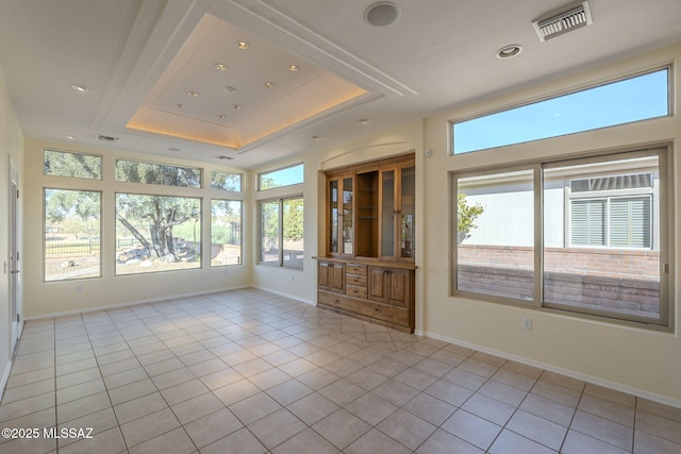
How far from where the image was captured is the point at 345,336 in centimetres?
415

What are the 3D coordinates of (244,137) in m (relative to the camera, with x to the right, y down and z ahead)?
(-1.71, -1.59, 5.55)

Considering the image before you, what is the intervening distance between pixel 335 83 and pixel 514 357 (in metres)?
3.68

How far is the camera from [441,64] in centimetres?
280

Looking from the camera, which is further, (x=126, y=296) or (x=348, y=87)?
(x=126, y=296)

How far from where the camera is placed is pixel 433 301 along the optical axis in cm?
409

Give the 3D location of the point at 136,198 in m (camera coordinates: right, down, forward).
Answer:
(-3.95, -0.56, 6.05)

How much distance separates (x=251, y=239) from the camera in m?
7.59

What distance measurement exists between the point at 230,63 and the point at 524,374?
4341 mm

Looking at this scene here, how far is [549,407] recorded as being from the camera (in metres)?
2.53

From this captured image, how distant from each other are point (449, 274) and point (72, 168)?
633 centimetres

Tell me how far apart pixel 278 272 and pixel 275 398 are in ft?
13.8

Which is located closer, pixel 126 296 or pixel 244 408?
pixel 244 408

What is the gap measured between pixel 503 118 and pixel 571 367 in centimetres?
268

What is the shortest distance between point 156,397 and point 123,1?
301 cm

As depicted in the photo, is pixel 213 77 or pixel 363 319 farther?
pixel 363 319

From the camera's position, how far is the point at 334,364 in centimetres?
330

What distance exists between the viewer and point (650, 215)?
275cm

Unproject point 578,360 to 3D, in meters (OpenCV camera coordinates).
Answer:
(2.27, 1.28, 2.98)

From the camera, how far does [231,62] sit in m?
3.24

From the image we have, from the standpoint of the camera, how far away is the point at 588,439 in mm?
2150

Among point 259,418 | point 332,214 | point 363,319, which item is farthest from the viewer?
point 332,214

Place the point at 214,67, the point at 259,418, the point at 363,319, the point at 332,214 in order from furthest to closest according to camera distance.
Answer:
the point at 332,214 → the point at 363,319 → the point at 214,67 → the point at 259,418
